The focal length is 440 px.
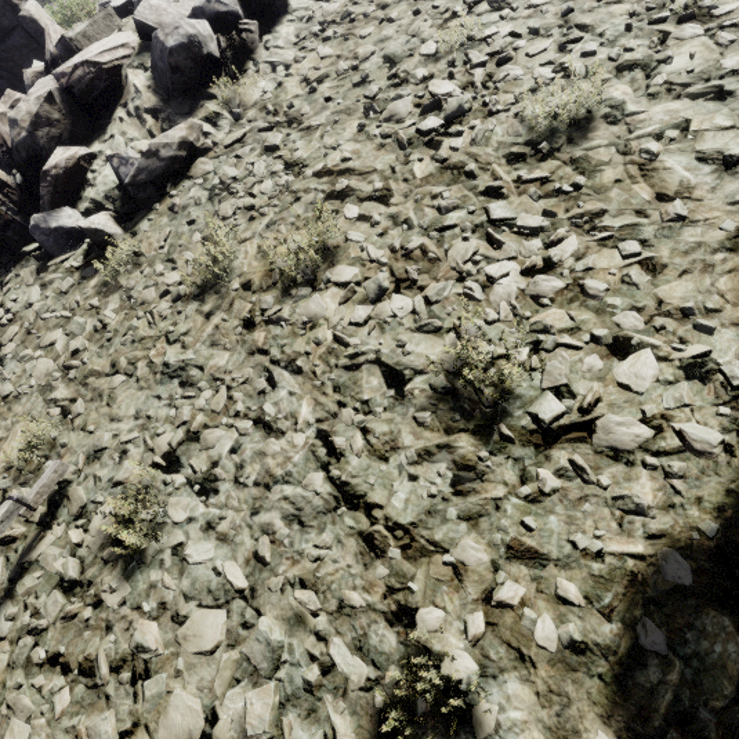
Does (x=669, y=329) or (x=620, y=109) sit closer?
(x=669, y=329)

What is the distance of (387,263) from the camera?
256 cm

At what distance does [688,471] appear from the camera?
161 centimetres

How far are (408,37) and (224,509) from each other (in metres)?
3.81

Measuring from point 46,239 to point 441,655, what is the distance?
4385 millimetres

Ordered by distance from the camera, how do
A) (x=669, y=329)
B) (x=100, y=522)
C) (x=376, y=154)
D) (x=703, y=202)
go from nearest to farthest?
(x=669, y=329) < (x=703, y=202) < (x=100, y=522) < (x=376, y=154)

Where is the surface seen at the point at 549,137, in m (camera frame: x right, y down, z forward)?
(1.02, -1.32, 2.58)

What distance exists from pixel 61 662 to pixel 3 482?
130 cm

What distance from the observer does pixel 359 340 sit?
2372mm

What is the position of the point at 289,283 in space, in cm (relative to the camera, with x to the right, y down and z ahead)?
(-50, -53, 275)

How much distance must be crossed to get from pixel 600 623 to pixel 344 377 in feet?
4.78

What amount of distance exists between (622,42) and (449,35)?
1202 millimetres

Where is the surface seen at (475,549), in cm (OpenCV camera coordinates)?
(41, 70, 171)

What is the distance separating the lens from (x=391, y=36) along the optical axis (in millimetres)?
3735

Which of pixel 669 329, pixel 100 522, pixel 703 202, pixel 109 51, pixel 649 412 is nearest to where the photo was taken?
pixel 649 412

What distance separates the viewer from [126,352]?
2993 millimetres

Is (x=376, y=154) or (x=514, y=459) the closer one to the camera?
(x=514, y=459)

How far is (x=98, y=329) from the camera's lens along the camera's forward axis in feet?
10.5

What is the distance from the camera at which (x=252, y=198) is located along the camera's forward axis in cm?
333

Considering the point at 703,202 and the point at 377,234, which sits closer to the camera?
the point at 703,202

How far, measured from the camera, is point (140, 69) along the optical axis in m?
4.11

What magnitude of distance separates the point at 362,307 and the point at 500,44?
219 cm

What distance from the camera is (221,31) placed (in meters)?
4.21
